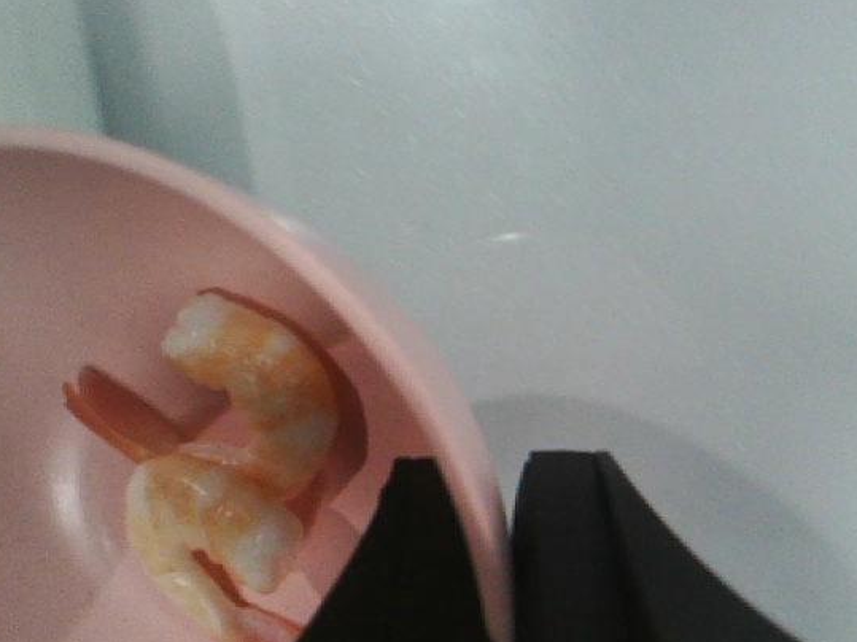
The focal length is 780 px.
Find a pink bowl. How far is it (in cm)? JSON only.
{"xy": [102, 232], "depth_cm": 13.5}
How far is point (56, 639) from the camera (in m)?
0.155
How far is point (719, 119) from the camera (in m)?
0.173
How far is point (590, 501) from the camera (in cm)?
10.1
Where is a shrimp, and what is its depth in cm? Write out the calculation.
Location: (209, 512)
Opposite edges: (134, 549), (337, 416)
Size in pixels = √((337 − 134)² + (549 − 416)²) = 243 px
Physical size ≈ 4.6 cm
Depth = focal length × physical size / size in pixels = 780 × 4.6 / 243 = 14.8 cm
